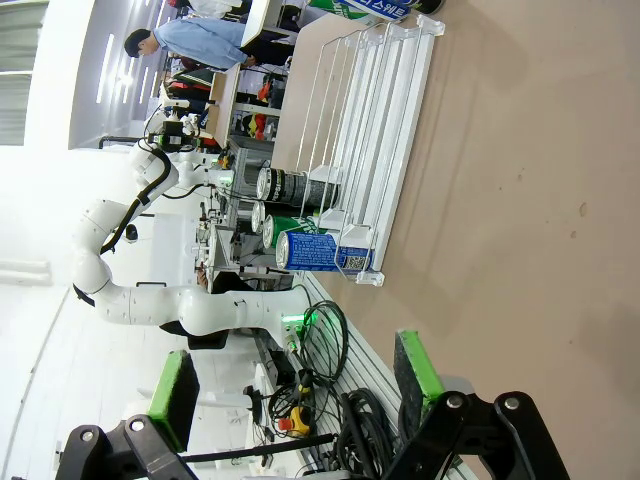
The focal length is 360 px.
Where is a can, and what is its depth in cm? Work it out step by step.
Position in the image: (301, 250)
Opposite edges: (276, 249), (373, 255)
Apparent span = √((373 - 276)² + (255 - 249)²) = 97 px
Physical span ≈ 13.9 cm
Distance = focal length · physical span / apparent span = 360 · 13.9 / 97 = 51.6 cm
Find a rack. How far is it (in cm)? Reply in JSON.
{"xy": [372, 90], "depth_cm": 56.1}
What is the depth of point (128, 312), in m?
0.92
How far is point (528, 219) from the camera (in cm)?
29.9
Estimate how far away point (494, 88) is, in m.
0.34
